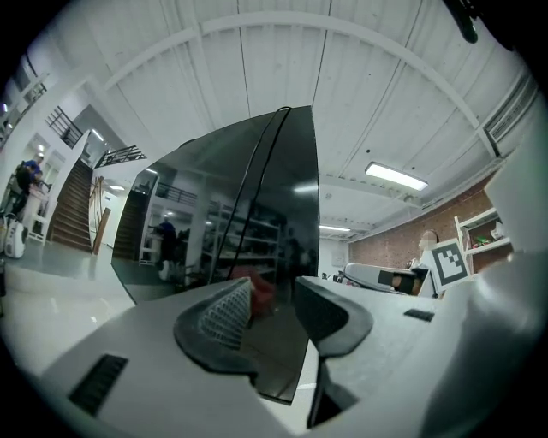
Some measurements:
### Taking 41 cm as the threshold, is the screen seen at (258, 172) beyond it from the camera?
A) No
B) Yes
A

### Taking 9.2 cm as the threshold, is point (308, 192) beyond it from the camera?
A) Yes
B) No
A

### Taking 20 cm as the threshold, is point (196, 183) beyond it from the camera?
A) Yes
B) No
A

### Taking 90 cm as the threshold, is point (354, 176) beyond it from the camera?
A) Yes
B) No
A

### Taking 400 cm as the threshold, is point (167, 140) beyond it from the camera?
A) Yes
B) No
B

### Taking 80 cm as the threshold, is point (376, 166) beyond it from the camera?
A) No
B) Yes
B

